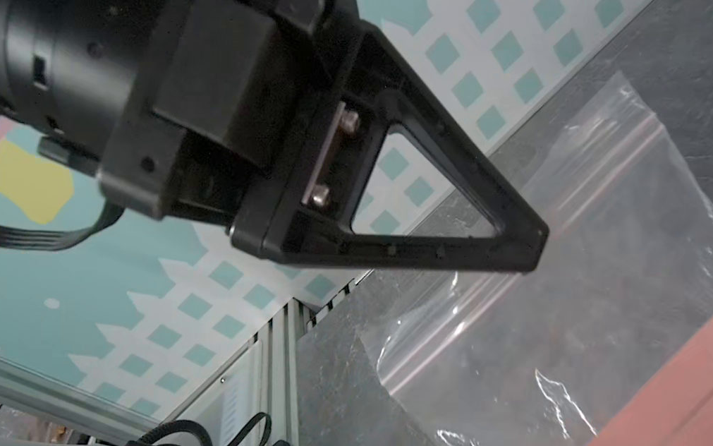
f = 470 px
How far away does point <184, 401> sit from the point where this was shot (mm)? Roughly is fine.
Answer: 713 millimetres
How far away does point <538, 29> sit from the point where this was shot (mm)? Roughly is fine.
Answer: 535 millimetres
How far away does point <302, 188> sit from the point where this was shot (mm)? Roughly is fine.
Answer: 131 millimetres
